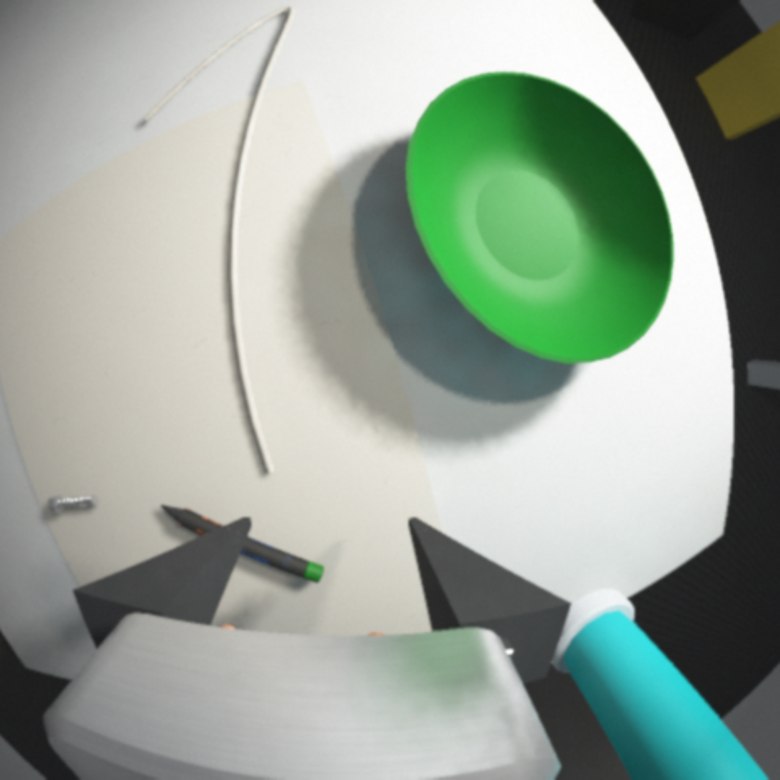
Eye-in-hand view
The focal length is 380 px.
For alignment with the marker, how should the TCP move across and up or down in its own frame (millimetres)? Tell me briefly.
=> About 55 millimeters to the left and 46 millimeters down.
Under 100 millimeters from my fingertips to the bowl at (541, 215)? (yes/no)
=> no
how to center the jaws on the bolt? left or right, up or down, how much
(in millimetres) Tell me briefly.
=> Just 221 millimeters to the left and 33 millimeters down.
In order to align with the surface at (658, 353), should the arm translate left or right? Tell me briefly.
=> Confirmed: right.
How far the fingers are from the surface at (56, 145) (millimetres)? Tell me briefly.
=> Around 372 millimeters to the surface at (56, 145).
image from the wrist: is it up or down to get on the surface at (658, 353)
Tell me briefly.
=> Direction: up.
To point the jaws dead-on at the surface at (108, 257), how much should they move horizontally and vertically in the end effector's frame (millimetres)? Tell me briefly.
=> Jog 163 millimeters to the left and 152 millimeters up.
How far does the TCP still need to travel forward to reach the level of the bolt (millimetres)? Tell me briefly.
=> 53 millimeters or so.
